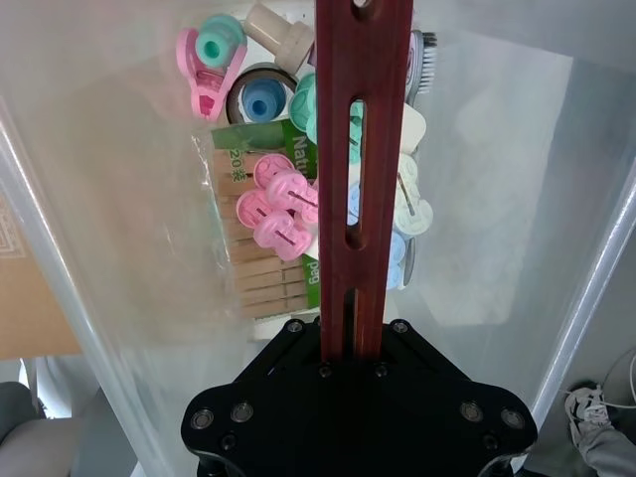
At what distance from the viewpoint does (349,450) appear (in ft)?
0.328

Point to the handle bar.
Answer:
[360,149]

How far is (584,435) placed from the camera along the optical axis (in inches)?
51.66

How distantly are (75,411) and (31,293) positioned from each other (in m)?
0.319

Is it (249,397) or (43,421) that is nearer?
(249,397)

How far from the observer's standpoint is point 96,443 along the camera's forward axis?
0.441 m

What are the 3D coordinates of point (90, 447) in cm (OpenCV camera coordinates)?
(-25.5, 23.7, 43.8)

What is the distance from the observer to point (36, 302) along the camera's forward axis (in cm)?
42.2

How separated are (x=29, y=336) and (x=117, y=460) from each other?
17.4 cm

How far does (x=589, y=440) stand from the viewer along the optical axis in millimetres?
1286

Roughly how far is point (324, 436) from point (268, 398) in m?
0.020

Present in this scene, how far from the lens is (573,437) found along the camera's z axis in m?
1.363

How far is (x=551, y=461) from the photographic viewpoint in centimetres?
143.4

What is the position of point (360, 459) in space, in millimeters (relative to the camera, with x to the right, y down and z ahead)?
(11, 56, 98)

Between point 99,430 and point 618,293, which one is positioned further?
point 618,293

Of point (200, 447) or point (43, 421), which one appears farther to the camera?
point (43, 421)

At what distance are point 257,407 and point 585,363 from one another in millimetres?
1497

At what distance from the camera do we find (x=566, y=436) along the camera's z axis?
138.6 centimetres
